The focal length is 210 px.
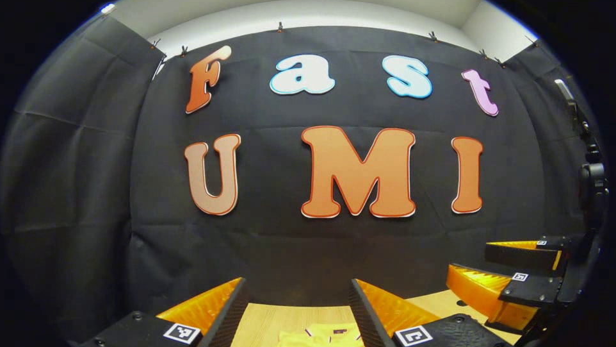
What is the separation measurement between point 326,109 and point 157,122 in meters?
0.50

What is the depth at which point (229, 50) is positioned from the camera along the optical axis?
1.577ft

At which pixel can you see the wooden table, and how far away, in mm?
(257, 326), 323 mm

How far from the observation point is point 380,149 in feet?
1.31

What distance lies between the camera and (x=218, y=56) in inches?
18.91

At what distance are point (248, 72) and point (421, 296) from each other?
0.82 metres

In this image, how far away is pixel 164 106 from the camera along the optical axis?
49.2cm

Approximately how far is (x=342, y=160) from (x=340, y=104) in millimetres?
141

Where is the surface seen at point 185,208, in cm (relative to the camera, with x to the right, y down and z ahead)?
(-31.8, 9.5, 45.7)

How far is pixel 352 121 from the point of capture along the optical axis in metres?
0.41

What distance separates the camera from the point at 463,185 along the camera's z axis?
0.39 meters

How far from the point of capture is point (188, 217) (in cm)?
45.4

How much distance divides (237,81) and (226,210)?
0.38 meters

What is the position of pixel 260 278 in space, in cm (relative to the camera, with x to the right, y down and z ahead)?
(-11.0, 27.6, 41.3)

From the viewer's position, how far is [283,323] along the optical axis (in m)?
0.34
